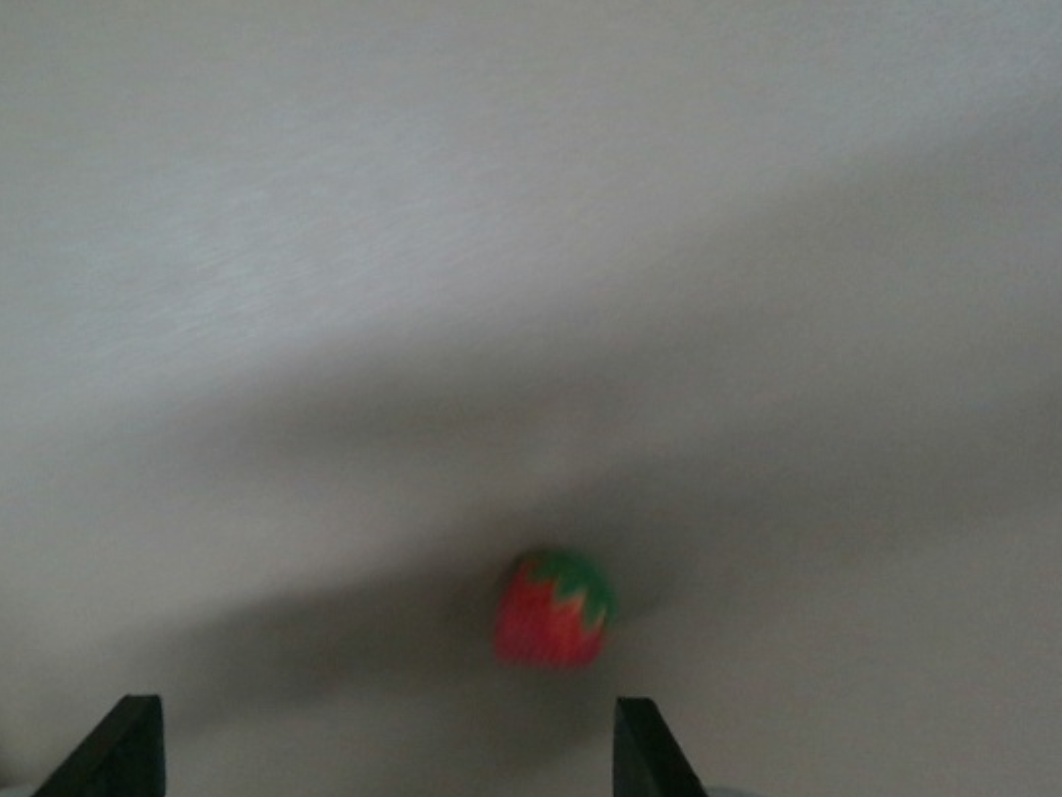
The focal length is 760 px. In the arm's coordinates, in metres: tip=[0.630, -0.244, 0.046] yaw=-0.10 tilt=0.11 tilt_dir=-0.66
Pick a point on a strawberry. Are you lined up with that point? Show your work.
Strawberry: at (557, 609)
Where the gripper would land: (384, 611)
Offset right in the picture ~ 0.047 m
Offset up in the picture ~ 0.006 m
Picture right, in the arm's axes = (cos(yaw), sin(yaw)) = (cos(-0.10), sin(-0.10)) = (0.995, -0.100)
Picture up, in the arm's axes = (-sin(yaw), cos(yaw)) = (0.100, 0.995)
Move = offset right * picture right + offset up * picture up = 0.047 * (0.995, -0.100) + 0.006 * (0.100, 0.995) = (0.047, 0.001) m
New position = tip + move = (0.630, -0.244) + (0.047, 0.001) = (0.677, -0.243) m
Distance to move = sqrt(0.047**2 + 0.001**2) = 0.047 m
Lined up (within 0.02 m)? 0.047 >= 0.02, so no
